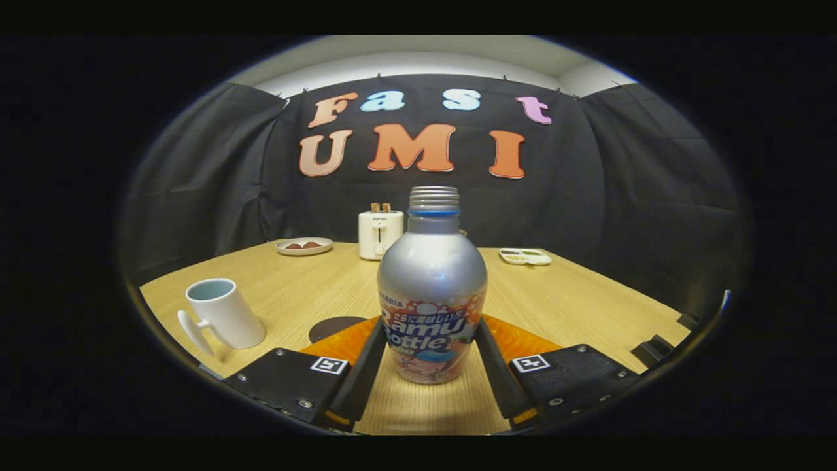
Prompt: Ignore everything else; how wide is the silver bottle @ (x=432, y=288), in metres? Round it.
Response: That'd be about 0.06 metres.

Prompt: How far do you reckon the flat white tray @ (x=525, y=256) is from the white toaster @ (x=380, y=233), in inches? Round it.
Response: Just about 18 inches.

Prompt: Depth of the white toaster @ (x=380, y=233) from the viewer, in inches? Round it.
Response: The depth is 25 inches.

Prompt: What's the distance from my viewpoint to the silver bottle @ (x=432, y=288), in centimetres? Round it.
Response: It's about 10 centimetres away.

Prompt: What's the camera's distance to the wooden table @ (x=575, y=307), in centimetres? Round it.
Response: 29 centimetres from the camera.

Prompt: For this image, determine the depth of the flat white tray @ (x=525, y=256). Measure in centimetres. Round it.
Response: Roughly 62 centimetres from the viewpoint.

